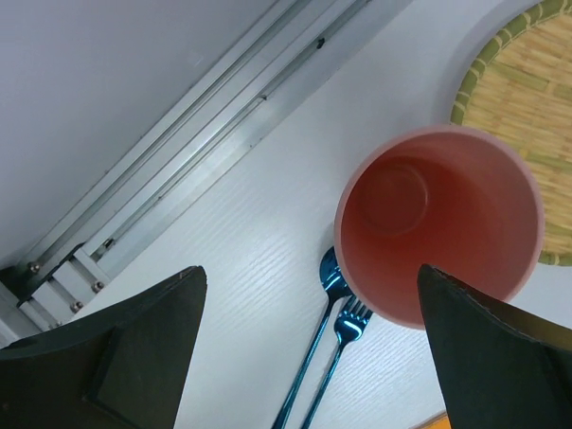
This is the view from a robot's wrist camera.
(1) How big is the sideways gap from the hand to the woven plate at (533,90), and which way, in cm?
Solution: right: 15.6
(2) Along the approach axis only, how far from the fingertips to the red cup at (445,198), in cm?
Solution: 9.2
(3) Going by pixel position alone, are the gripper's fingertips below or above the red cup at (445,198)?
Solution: below
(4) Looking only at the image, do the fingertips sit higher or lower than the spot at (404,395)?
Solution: higher
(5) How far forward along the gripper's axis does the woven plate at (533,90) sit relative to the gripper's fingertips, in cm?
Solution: 16.0
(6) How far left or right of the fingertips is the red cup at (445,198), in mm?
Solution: right: 90
